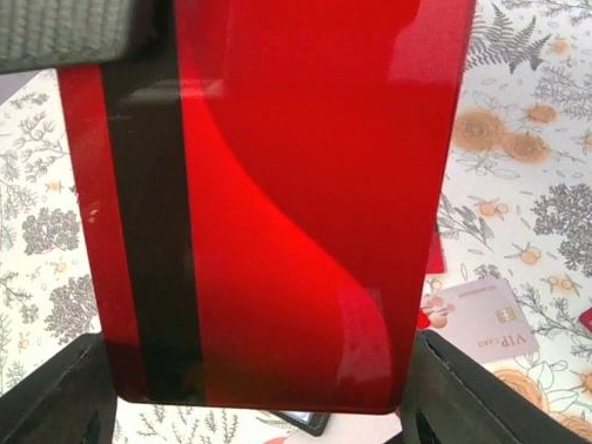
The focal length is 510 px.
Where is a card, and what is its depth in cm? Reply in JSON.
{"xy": [472, 311], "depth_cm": 36.3}
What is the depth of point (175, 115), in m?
0.069
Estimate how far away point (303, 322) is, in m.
0.083
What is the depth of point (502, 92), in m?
0.456
